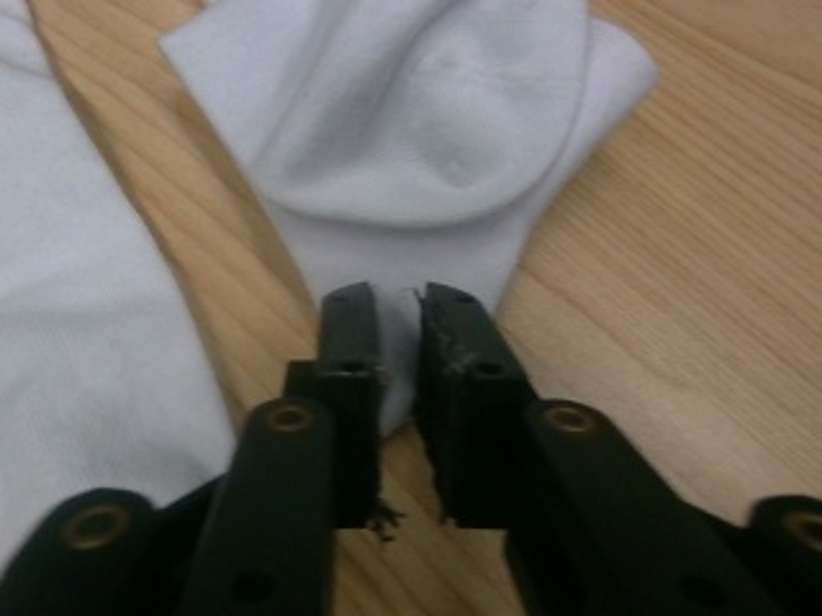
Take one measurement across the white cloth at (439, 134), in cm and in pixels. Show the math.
Physical size ≈ 7.7 cm
Endpoints: (281, 228), (618, 30)
Size in pixels = sqrt((618 - 281)^2 + (228 - 30)^2) = 391 px
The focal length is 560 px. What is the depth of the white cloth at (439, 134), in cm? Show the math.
Depth = focal length * physical size / size in pixels = 560 * 7.7 / 391 = 11.0 cm
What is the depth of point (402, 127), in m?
0.108
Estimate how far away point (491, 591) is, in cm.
10.8
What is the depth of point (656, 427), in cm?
11.7
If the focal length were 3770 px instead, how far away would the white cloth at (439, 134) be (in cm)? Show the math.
Depth = focal length * physical size / size in pixels = 3770 * 7.7 / 391 = 74.2 cm
